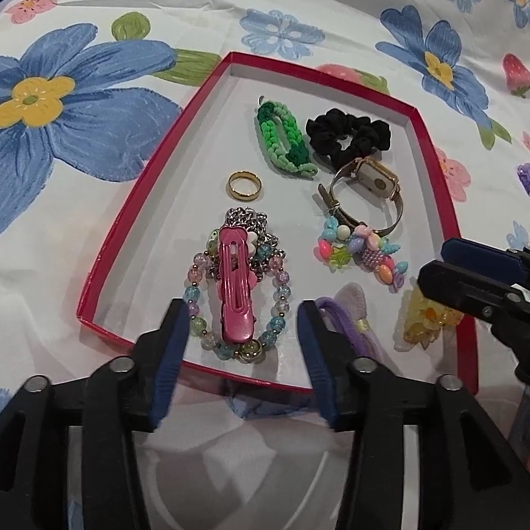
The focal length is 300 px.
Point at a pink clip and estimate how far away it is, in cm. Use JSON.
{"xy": [236, 283], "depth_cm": 14.4}
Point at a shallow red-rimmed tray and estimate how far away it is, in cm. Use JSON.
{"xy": [176, 202], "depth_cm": 18.5}
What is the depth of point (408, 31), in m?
0.397
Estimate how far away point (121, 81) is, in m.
0.229
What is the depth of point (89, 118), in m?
0.202
